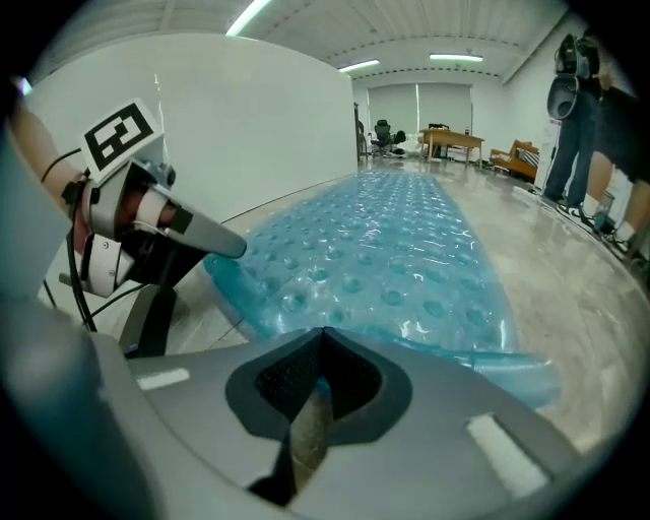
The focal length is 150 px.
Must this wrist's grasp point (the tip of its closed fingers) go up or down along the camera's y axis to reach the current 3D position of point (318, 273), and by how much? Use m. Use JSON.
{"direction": "up", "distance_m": 0.032}

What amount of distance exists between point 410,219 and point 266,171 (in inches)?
17.24

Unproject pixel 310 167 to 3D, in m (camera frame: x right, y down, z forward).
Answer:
(-0.054, -0.359, 0.567)

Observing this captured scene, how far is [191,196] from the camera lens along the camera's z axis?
29.6 centimetres

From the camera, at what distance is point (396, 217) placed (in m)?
0.264

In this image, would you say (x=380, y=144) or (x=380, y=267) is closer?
(x=380, y=267)

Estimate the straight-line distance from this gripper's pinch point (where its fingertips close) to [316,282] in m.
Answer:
0.061

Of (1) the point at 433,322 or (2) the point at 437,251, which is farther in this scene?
(2) the point at 437,251

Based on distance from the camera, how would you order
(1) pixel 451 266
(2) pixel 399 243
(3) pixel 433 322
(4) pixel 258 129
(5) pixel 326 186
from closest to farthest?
(3) pixel 433 322
(1) pixel 451 266
(2) pixel 399 243
(4) pixel 258 129
(5) pixel 326 186

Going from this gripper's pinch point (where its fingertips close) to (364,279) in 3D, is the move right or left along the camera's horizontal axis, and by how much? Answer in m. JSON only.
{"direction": "right", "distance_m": 0.050}

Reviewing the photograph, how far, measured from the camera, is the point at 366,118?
13.649 feet

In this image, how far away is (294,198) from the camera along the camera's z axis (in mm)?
482

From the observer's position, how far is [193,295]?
0.183m

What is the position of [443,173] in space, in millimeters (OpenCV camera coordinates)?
(838, -578, 830)

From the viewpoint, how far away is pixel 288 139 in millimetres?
449

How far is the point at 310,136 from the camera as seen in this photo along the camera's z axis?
0.511 metres

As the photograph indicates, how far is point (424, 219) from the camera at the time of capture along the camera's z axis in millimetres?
248

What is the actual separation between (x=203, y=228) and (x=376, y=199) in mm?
370

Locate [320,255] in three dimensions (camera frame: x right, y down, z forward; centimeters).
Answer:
(-0.4, 0.0, 20.1)

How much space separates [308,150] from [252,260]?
1.731ft

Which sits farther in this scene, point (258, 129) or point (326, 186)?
point (326, 186)

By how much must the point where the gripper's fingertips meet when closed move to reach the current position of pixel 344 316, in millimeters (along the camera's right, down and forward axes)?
(27, 3, 27)

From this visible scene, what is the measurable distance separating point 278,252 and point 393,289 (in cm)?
16.2

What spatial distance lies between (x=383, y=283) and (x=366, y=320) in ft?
0.144

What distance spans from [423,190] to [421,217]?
0.837ft

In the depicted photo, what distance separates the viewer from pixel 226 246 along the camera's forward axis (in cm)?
13.4

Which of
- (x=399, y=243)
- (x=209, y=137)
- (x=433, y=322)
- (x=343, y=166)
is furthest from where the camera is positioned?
(x=343, y=166)
